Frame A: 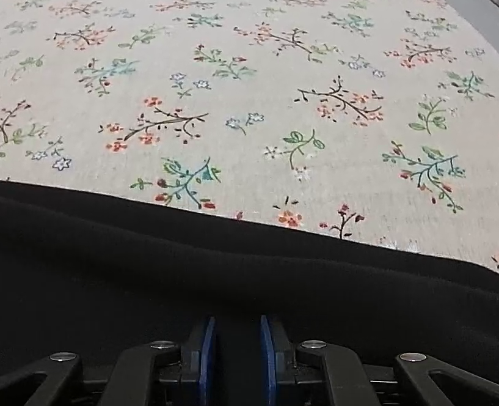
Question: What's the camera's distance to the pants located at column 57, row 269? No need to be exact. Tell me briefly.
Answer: Maybe 14 cm.

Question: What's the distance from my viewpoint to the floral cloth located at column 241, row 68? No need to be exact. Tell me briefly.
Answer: 29 cm.

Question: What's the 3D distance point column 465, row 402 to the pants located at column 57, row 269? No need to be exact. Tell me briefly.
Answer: That's roughly 13 cm.

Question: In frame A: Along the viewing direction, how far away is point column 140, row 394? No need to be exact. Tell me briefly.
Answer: It's roughly 7 cm from the lens.

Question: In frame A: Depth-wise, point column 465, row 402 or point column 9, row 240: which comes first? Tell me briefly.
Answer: Looks like point column 465, row 402.

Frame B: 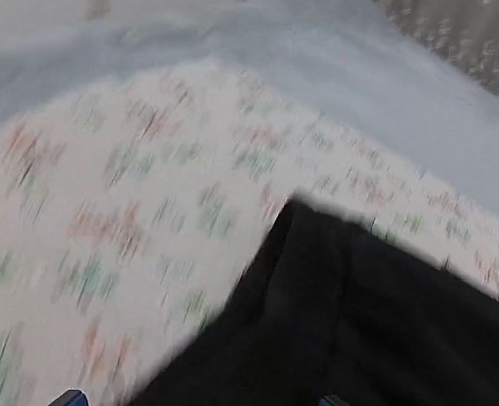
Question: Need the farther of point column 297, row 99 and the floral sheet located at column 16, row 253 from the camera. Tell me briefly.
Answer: Point column 297, row 99 is further.

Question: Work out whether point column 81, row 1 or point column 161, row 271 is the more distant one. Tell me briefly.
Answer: I'd go with point column 81, row 1.

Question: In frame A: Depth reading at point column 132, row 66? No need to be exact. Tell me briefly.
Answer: Its depth is about 29 cm.

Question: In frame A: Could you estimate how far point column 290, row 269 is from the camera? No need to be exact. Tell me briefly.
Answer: Approximately 14 cm.

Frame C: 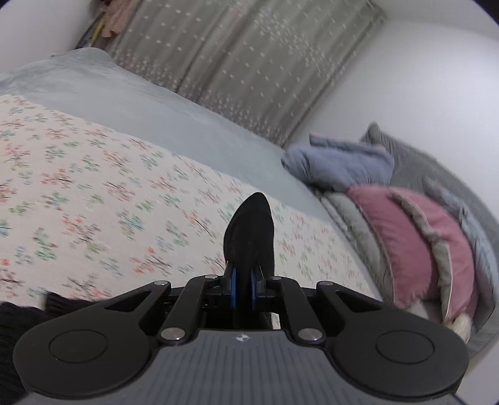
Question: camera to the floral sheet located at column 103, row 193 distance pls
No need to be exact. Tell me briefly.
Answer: I'd say 33 cm.

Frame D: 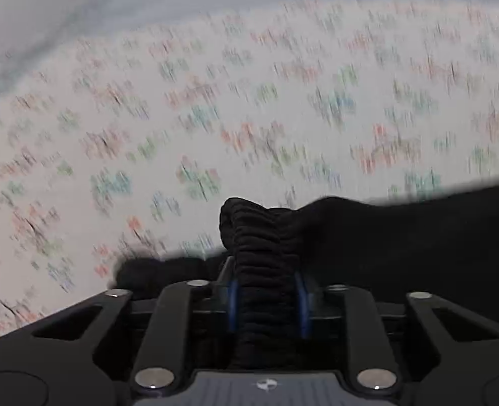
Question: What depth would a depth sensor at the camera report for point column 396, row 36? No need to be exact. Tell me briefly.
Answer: Point column 396, row 36 sits about 40 cm away.

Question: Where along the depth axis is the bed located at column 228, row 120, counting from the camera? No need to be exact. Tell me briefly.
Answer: 33 cm or so.

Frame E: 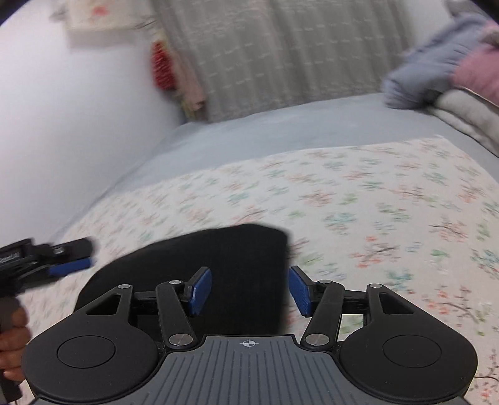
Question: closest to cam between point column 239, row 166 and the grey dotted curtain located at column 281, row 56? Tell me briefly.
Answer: Should be point column 239, row 166.

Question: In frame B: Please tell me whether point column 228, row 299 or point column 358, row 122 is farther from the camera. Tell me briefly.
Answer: Farther: point column 358, row 122

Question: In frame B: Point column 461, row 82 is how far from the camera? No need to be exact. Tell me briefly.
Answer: Looks like 103 cm.

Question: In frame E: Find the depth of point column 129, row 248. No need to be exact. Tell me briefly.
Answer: 46 cm from the camera.

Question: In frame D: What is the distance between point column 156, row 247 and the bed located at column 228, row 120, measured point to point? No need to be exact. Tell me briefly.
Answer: It's about 14 cm.

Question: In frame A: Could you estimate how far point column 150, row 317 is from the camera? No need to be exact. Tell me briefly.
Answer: Somewhere near 14 cm.

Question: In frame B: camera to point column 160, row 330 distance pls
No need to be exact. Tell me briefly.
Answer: 26 cm, roughly.

